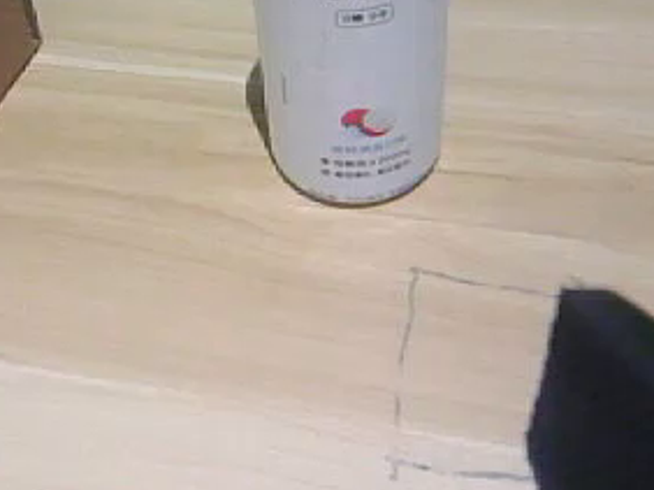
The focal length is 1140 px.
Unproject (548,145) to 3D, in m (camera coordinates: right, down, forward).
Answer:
(0.084, -0.038, 0.442)

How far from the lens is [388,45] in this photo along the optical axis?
0.360m

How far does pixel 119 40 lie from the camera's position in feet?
1.610

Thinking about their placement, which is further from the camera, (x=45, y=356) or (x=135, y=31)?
(x=135, y=31)

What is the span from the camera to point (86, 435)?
379 mm

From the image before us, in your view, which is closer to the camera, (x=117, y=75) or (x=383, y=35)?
(x=383, y=35)

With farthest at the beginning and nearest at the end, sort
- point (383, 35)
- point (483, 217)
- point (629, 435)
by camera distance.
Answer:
point (483, 217)
point (383, 35)
point (629, 435)

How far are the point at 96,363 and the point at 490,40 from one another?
0.211m

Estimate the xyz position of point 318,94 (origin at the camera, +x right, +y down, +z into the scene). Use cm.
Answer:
(-0.2, -5.0, 37.8)

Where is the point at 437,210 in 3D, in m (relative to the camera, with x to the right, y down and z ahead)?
(0.040, -0.013, 0.427)

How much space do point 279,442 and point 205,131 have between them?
0.139 metres

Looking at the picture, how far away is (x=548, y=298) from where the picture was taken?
402mm

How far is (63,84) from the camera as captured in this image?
0.476 m

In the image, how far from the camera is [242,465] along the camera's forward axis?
0.371m

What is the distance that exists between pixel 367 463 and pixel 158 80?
0.627ft

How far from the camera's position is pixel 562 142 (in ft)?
1.451

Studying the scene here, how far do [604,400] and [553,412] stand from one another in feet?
0.046

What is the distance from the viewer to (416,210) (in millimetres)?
427

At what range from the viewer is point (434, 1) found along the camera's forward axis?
1.183 feet

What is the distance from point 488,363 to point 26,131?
20.9cm

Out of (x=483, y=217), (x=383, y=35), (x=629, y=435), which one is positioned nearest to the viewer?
(x=629, y=435)

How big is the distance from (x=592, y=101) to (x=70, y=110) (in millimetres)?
210
